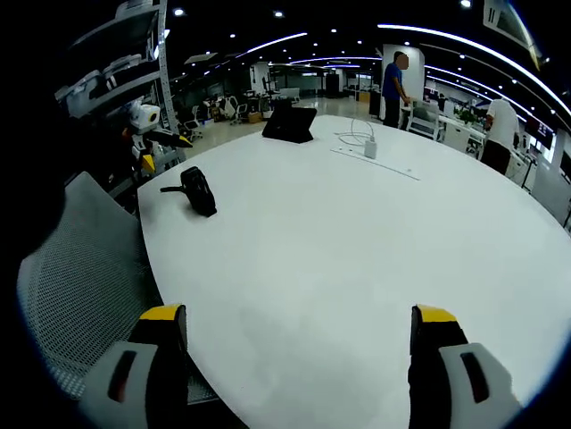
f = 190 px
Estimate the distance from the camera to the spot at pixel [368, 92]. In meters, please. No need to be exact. I'd say 4.81 meters.
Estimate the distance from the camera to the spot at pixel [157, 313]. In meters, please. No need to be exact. I'd say 0.08 meters.
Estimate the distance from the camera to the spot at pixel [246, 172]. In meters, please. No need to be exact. I'd say 0.49 meters.
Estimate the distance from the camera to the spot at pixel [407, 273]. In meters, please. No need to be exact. I'd say 0.22 meters.
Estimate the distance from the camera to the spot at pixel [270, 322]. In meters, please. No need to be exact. I'd say 0.19 meters.
